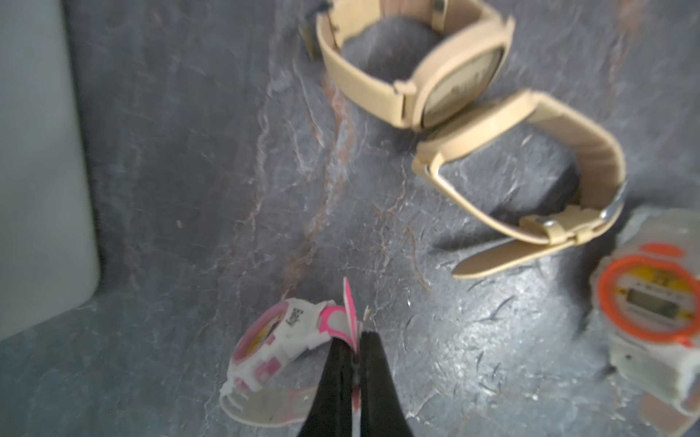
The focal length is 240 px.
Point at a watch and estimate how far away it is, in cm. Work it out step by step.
Pixel: (416, 102)
Edges: (325, 65), (501, 65)
Span in pixels = 501 - 325 = 176 px
Real span: about 5.9 cm
Distance from the camera = focal length * real span / span in pixels = 240 * 5.9 / 176 = 8.0 cm
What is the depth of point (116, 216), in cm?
13.0
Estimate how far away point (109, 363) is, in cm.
14.0
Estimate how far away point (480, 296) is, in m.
0.11
